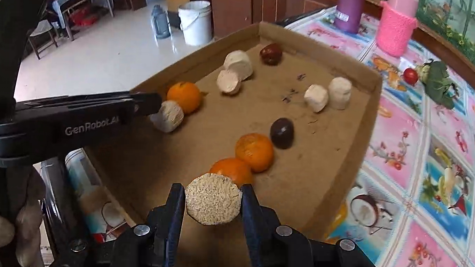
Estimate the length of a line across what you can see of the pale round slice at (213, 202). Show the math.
Physical size: about 2.9 cm
Opposite edges: (213, 173), (213, 225)
Apparent size = 225 - 173 = 52 px
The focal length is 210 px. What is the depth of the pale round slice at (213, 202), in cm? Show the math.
Depth = focal length * physical size / apparent size = 210 * 2.9 / 52 = 11.7 cm
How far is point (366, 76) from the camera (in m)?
0.216
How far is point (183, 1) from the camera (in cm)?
185.5
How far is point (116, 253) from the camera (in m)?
0.062
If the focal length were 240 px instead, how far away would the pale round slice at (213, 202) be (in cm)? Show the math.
Depth = focal length * physical size / apparent size = 240 * 2.9 / 52 = 13.4 cm
